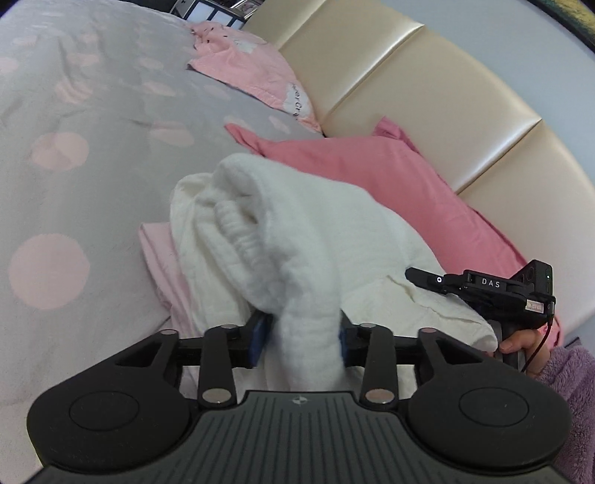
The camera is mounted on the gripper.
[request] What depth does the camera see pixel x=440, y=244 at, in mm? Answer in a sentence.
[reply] From the viewpoint of this photo, pixel x=440, y=244 is 433 mm away.
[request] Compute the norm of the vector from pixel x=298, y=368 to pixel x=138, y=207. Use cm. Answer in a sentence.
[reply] The vector from pixel x=298, y=368 to pixel x=138, y=207 has a length of 23.8 cm.
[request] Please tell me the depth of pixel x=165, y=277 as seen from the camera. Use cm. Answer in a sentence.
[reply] Pixel x=165, y=277 lies at roughly 18.8 cm from the camera.
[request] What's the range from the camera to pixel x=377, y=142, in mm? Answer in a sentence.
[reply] Along the camera's viewing axis, pixel x=377, y=142 is 594 mm out.
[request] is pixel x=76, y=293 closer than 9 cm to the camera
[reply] no
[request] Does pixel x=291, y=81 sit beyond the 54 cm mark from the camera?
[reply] yes
